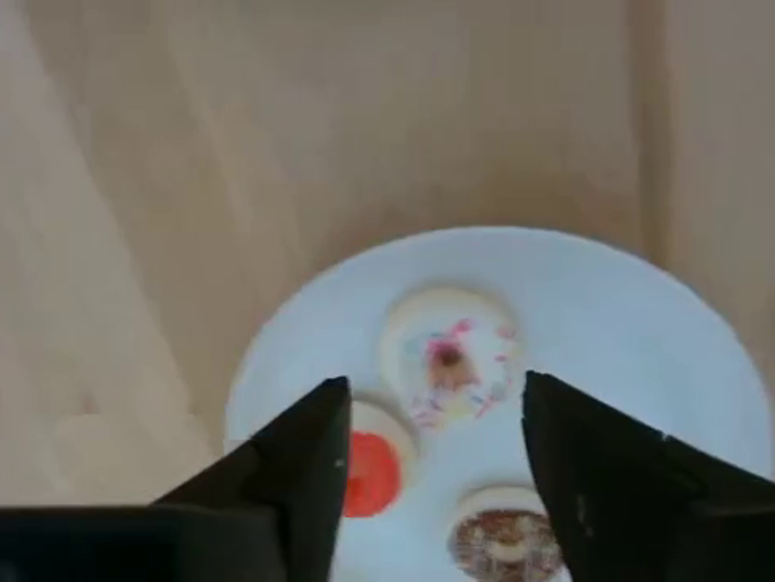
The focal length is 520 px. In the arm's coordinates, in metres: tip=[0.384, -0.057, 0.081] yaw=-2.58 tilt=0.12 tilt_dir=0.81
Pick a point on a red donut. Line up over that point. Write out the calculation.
Red donut: at (375, 471)
Where the gripper would land: (440, 254)
Offset right in the image ≈ -0.025 m
Offset up in the image ≈ -0.096 m
Image right, in the arm's axes = (cos(yaw), sin(yaw)) = (cos(-2.58), sin(-2.58)) = (-0.846, -0.533)
Image up, in the arm's axes = (-sin(yaw), cos(yaw)) = (0.533, -0.846)
Move = offset right × image right + offset up × image up = -0.025 × (-0.846, -0.533) + (-0.096) × (0.533, -0.846) = (-0.030, 0.095) m
Goal = tip + move = (0.384, -0.057) + (-0.030, 0.095) = (0.354, 0.038) m
Length of the move = √((-0.030)² + 0.095²) = 0.100 m
Lined up before the move (within 0.02 m)? 0.100 ≥ 0.02, so no
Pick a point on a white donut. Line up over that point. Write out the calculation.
White donut: at (448, 356)
Where the gripper would land: (440, 254)
Offset right in the image ≈ 0.004 m
Offset up in the image ≈ -0.043 m
Image right, in the arm's axes = (cos(yaw), sin(yaw)) = (cos(-2.58), sin(-2.58)) = (-0.846, -0.533)
Image up, in the arm's axes = (-sin(yaw), cos(yaw)) = (0.533, -0.846)
Move = offset right × image right + offset up × image up = 0.004 × (-0.846, -0.533) + (-0.043) × (0.533, -0.846) = (-0.026, 0.034) m
Goal = tip + move = (0.384, -0.057) + (-0.026, 0.034) = (0.358, -0.023) m
Length of the move = √((-0.026)² + 0.034²) = 0.043 m
Lined up before the move (within 0.02 m)? 0.043 ≥ 0.02, so no
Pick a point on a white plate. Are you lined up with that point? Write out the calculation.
White plate: at (670, 364)
Where the gripper would land: (440, 254)
Offset right in the image ≈ 0.087 m
Offset up in the image ≈ -0.037 m
Image right, in the arm's axes = (cos(yaw), sin(yaw)) = (cos(-2.58), sin(-2.58)) = (-0.846, -0.533)
Image up, in the arm's axes = (-sin(yaw), cos(yaw)) = (0.533, -0.846)
Move = offset right × image right + offset up × image up = 0.087 × (-0.846, -0.533) + (-0.037) × (0.533, -0.846) = (-0.093, -0.015) m
Goal = tip + move = (0.384, -0.057) + (-0.093, -0.015) = (0.291, -0.072) m
Length of the move = √((-0.093)² + (-0.015)²) = 0.094 m
Lined up (within 0.02 m)? 0.094 ≥ 0.02, so no
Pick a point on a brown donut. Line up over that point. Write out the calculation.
Brown donut: at (507, 542)
Where the gripper would land: (440, 254)
Offset right in the image ≈ 0.035 m
Offset up in the image ≈ -0.132 m
Image right, in the arm's axes = (cos(yaw), sin(yaw)) = (cos(-2.58), sin(-2.58)) = (-0.846, -0.533)
Image up, in the arm's axes = (-sin(yaw), cos(yaw)) = (0.533, -0.846)
Move = offset right × image right + offset up × image up = 0.035 × (-0.846, -0.533) + (-0.132) × (0.533, -0.846) = (-0.100, 0.093) m
Goal = tip + move = (0.384, -0.057) + (-0.100, 0.093) = (0.284, 0.036) m
Length of the move = √((-0.100)² + 0.093²) = 0.137 m
Lined up before the move (within 0.02 m)? 0.137 ≥ 0.02, so no
